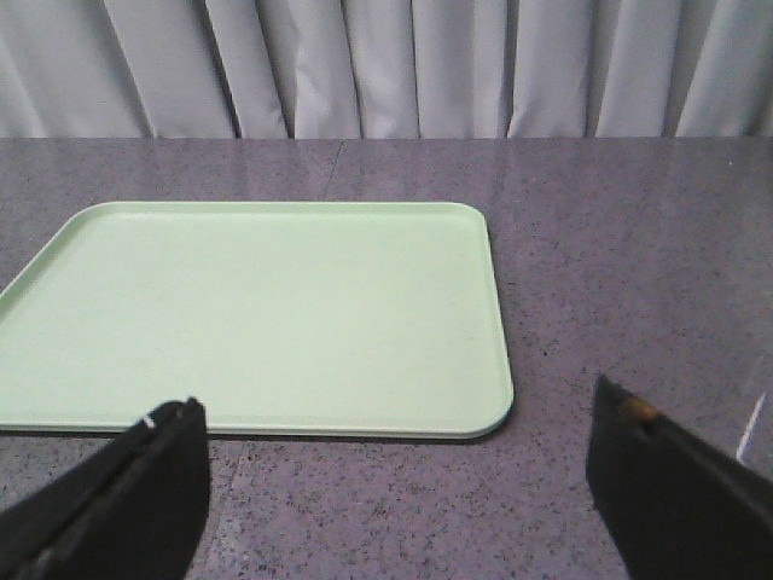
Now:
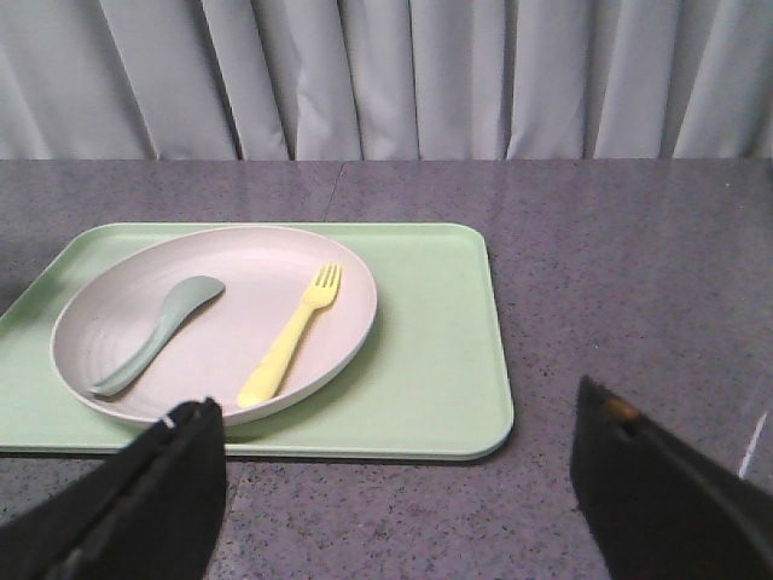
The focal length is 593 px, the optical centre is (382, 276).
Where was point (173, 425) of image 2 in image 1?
on the gripper
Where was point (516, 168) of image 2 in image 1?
[517, 147]
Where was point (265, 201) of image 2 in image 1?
[263, 180]
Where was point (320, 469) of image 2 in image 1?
[320, 447]
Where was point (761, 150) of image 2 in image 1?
[764, 129]
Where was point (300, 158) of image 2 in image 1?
[298, 137]
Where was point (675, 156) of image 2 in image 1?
[678, 135]
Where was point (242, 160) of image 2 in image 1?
[240, 138]
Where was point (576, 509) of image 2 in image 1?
[576, 489]
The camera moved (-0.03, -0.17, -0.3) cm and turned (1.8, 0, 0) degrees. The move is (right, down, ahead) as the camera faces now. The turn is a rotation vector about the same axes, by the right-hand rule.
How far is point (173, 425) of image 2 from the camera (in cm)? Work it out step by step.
Match in image 1: it moves with the camera, so can't triangulate
Depth by eye: about 10.0 cm
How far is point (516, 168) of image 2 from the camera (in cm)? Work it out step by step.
Match in image 1: (517, 147)
Lens distortion: small
With the camera's turn undone = (517, 147) rotated by (-1.8, 0, 0) degrees = (516, 166)
Disparity in y = 166 - 168 = -2 px, too small to triangulate
Depth by eye: about 68.7 cm
